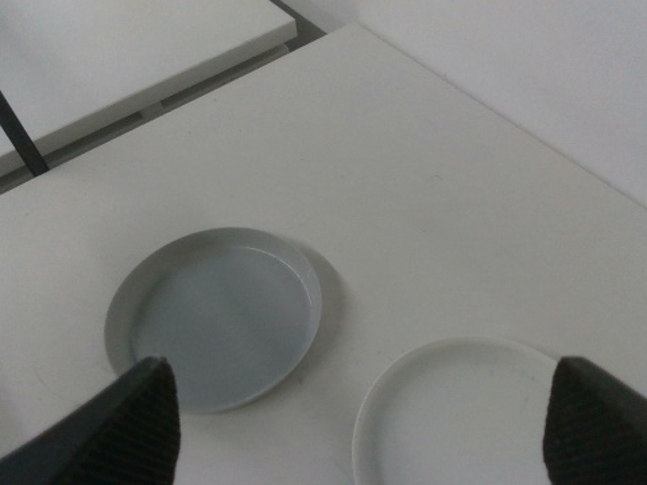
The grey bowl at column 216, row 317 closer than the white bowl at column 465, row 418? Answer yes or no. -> No
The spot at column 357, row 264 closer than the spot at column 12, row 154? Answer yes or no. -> Yes
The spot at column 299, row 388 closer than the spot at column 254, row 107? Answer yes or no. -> Yes
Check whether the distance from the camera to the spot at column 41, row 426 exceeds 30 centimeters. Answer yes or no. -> Yes
